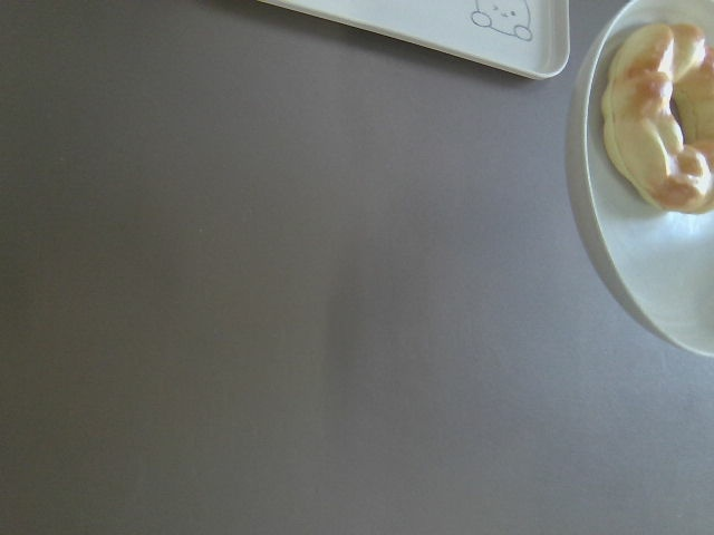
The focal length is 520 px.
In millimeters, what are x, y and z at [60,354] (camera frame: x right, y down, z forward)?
(-157, 45, 273)

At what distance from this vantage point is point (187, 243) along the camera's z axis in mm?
305

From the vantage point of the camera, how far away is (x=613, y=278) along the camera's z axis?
0.657 ft

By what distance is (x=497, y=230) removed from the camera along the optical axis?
0.397m

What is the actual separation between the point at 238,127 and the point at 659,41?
0.767 ft

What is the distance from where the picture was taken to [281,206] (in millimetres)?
330

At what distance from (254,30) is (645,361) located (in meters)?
0.409

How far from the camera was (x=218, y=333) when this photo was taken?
307 millimetres

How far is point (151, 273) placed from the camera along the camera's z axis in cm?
29.5

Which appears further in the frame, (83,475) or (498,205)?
(498,205)

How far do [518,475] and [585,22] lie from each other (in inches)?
15.35

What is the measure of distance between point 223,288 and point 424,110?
0.639ft

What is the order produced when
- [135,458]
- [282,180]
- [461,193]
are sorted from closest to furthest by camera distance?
[135,458]
[282,180]
[461,193]

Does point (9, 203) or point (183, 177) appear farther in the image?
point (183, 177)

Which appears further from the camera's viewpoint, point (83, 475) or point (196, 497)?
point (196, 497)

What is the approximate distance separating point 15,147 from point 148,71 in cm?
8.4

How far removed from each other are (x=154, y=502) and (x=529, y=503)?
0.263 metres

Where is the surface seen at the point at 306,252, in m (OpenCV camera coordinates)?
(-0.033, -0.012, 0.333)

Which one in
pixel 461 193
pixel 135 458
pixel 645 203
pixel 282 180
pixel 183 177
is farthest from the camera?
pixel 461 193

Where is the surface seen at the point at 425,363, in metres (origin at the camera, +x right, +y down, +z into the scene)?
(0.047, 0.065, 0.361)

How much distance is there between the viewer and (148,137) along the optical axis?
30.2cm

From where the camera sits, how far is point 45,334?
10.68 inches

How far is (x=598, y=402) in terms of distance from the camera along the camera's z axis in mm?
422
